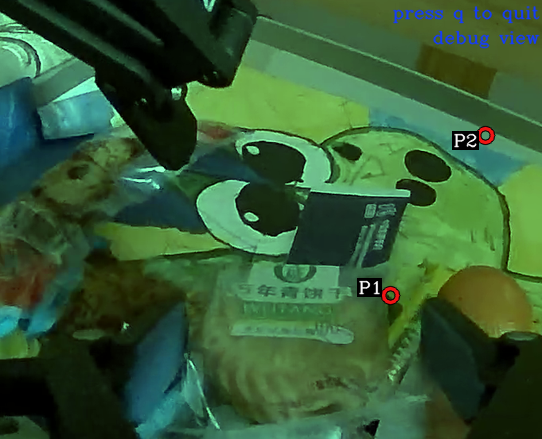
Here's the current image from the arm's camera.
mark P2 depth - 12 inches
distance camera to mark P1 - 9 inches
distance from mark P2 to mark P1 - 5 inches
